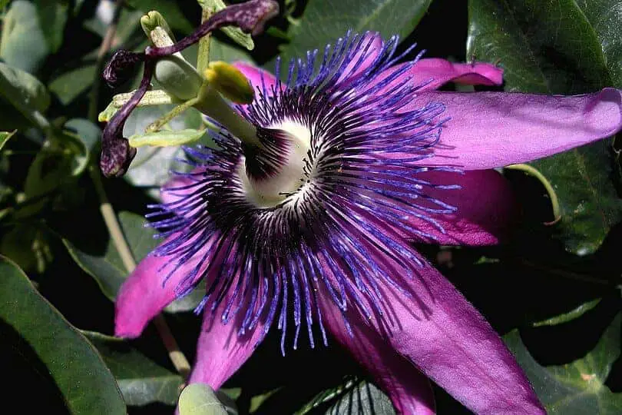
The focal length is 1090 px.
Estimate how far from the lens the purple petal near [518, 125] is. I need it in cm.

14.4 cm

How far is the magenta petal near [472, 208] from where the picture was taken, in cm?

15.0 cm

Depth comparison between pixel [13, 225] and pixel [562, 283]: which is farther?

pixel [13, 225]

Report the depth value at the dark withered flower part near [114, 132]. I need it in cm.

14.5 cm

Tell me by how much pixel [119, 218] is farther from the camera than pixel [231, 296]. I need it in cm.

3.6 cm

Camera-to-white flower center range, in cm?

16.4 cm

